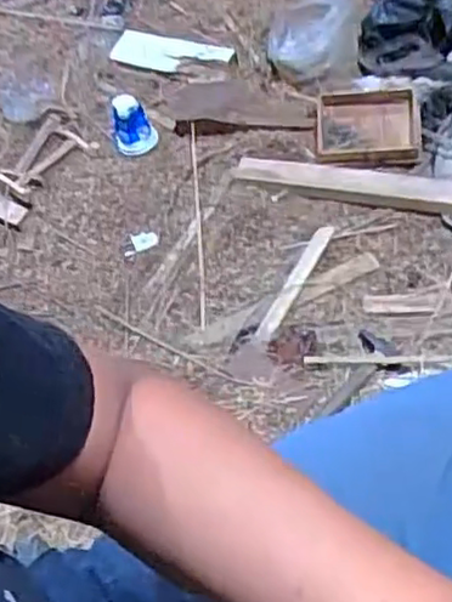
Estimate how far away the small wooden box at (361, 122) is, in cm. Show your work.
Edge pixels: (315, 127), (420, 127)
Physical size ≈ 16.5 cm
Apparent size = 420 - 315 = 105 px
Focal length ≈ 780 px
Distance from the camera = focal length · physical size / apparent size = 780 · 16.5 / 105 = 122.6 cm
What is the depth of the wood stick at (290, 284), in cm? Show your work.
Edge pixels: (329, 225), (259, 341)
Physical size ≈ 19.6 cm
Apparent size = √((329 - 259)² + (341 - 225)²) = 135 px
Distance from the camera = focal length · physical size / apparent size = 780 · 19.6 / 135 = 113.2 cm
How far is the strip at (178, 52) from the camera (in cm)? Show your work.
Edge pixels: (116, 41), (229, 62)
Physical size ≈ 20.3 cm
Apparent size = √((229 - 116)² + (62 - 41)²) = 115 px
Distance from the camera = focal length · physical size / apparent size = 780 · 20.3 / 115 = 137.7 cm
